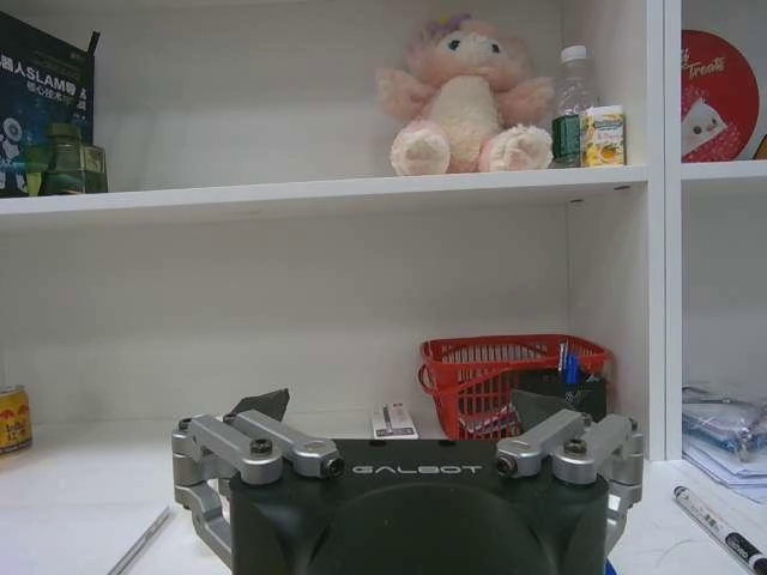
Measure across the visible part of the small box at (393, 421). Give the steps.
True size ≈ 5.8 cm
Endpoints: (372, 421), (412, 421)
Size in the image = 412 - 372 = 40 px
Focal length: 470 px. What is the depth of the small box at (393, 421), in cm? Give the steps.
Depth = focal length × true size / size in the image = 470 × 5.8 / 40 = 68.2 cm
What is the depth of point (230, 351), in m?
0.785
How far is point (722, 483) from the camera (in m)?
0.489
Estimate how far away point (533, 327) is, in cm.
77.8
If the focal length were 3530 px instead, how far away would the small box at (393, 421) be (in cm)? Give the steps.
Depth = focal length × true size / size in the image = 3530 × 5.8 / 40 = 511.9 cm
